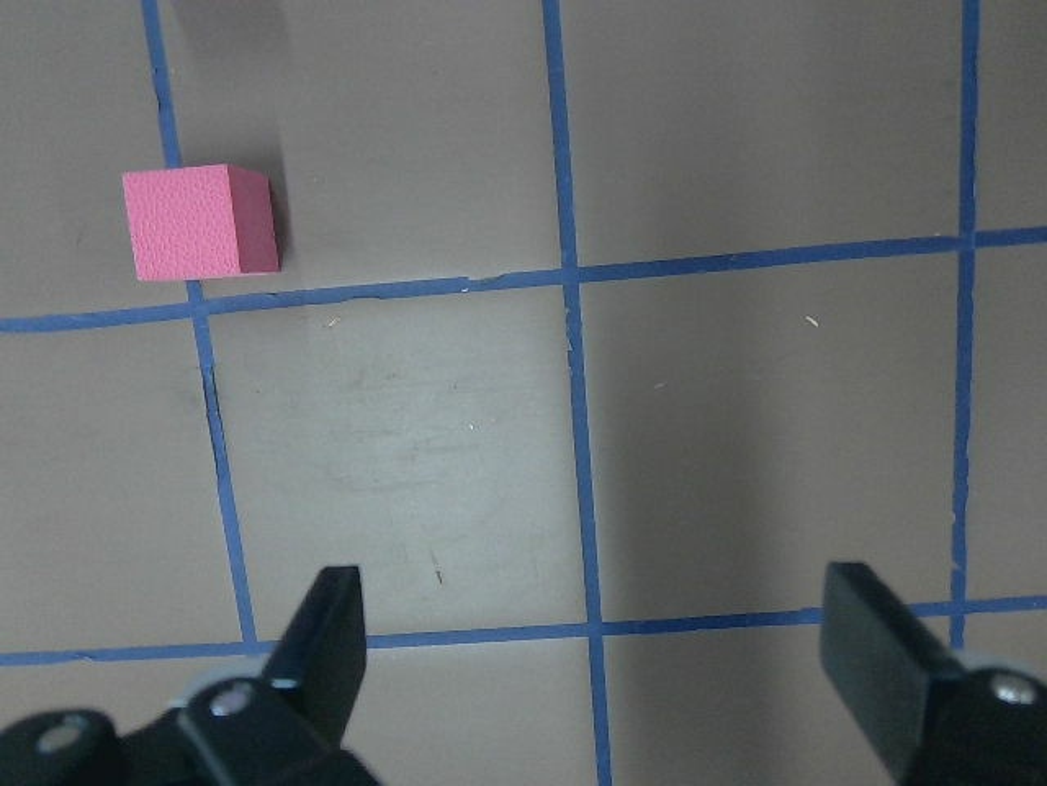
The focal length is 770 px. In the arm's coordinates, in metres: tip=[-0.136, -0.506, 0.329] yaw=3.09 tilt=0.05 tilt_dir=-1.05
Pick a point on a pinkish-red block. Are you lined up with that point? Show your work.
Pinkish-red block: pixel (198, 221)
Going straight down, the gripper lands at: (581, 365)
Error right in the picture ≈ -0.212 m
Error up in the picture ≈ 0.091 m
Picture right, in the arm's axes = (cos(yaw), sin(yaw)) = (cos(3.09), sin(3.09)) = (-0.999, 0.052)
Picture up, in the arm's axes = (-sin(yaw), cos(yaw)) = (-0.052, -0.999)
Move = error right × picture right + error up × picture up = -0.212 × (-0.999, 0.052) + 0.091 × (-0.052, -0.999) = (0.207, -0.102) m
Target = tip + move = (-0.136, -0.506) + (0.207, -0.102) = (0.071, -0.608) m
Distance to move = √(0.207² + (-0.102)²) = 0.231 m
Lined up (within 0.02 m)? 0.231 ≥ 0.02, so no
